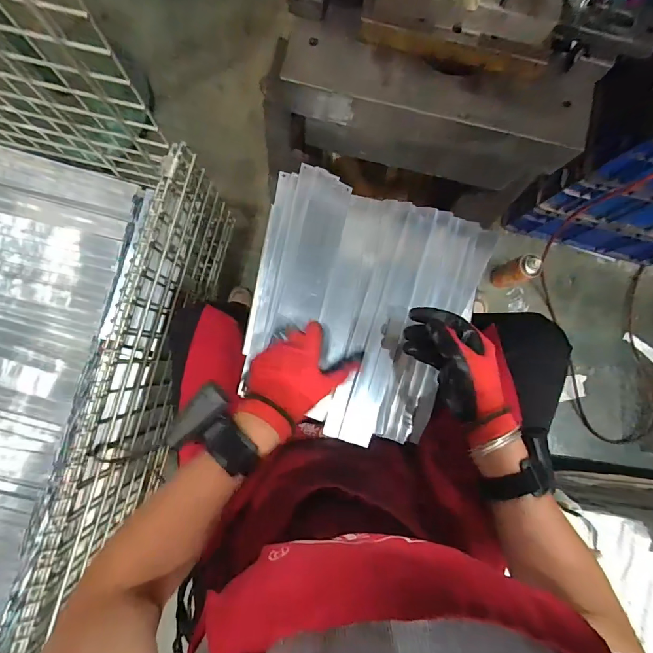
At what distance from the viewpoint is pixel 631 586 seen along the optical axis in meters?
0.803

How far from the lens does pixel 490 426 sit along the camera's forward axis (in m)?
0.415

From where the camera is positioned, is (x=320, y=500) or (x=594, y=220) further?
(x=594, y=220)

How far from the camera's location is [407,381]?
0.546 m

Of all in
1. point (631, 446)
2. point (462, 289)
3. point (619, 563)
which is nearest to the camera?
point (462, 289)

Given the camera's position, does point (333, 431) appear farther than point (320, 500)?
Yes

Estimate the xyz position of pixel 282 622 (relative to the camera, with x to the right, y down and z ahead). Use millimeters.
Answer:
(-24, 162, 216)

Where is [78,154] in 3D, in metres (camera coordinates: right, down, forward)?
(-0.492, -0.341, 0.782)

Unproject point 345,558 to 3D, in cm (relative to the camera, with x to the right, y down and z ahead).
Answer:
(1.3, 15.2, 25.8)

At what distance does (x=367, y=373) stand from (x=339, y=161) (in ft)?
2.446

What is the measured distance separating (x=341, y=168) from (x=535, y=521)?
0.951 m

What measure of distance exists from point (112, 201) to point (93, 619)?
0.955 metres

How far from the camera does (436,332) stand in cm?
43.8

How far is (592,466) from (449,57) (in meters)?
1.114

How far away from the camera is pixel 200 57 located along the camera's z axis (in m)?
1.201

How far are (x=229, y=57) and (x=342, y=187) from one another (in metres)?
0.900

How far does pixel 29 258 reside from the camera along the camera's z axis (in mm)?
942

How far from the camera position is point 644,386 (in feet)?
4.257

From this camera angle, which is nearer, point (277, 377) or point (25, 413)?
point (277, 377)

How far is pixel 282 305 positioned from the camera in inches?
21.37

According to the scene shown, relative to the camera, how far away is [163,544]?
1.091ft

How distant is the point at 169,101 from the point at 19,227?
0.576 metres

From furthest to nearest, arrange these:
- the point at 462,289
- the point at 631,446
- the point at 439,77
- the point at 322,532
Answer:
the point at 631,446 > the point at 462,289 > the point at 439,77 > the point at 322,532
